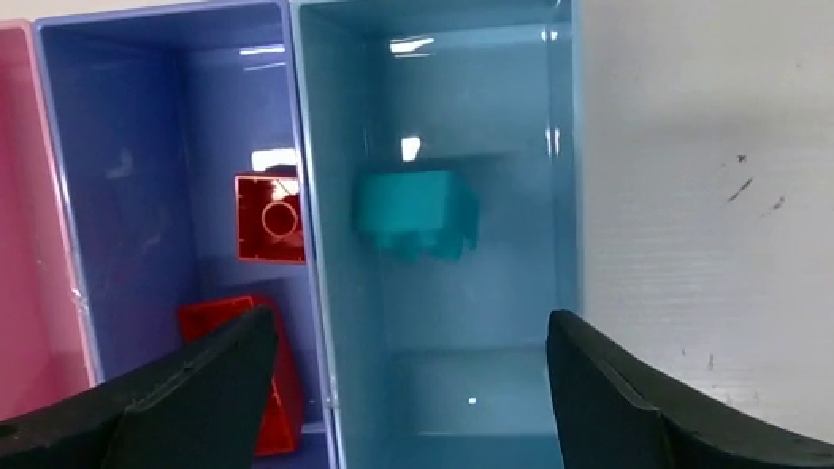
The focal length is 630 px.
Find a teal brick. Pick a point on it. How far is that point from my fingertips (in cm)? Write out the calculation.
Where the fingertips would meet: pixel (407, 322), depth ≈ 14.9 cm
Teal brick: pixel (416, 213), depth ≈ 20.1 cm
Forward = object depth − fingertip depth = 20.1 − 14.9 = 5.2 cm
Right of the fingertips ≈ 0.1 cm
Down from the fingertips ≈ -2.9 cm
Straight-line distance = √(forward² + right² + down²) = √(5.2² + 0.1² + (-2.9)²) = 6.0 cm
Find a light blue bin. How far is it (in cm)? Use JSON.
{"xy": [411, 453], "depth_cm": 24.4}
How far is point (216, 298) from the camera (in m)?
0.25
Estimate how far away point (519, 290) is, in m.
0.24
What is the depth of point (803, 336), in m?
0.23
